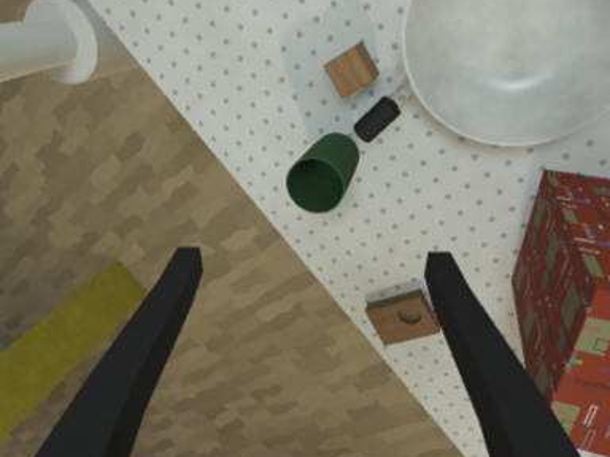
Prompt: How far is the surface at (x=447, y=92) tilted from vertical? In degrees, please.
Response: 43 degrees

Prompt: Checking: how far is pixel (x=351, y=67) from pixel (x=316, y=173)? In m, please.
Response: 0.114 m

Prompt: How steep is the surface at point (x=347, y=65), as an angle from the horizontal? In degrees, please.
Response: 0 degrees

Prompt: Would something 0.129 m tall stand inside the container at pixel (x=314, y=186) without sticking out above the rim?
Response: no

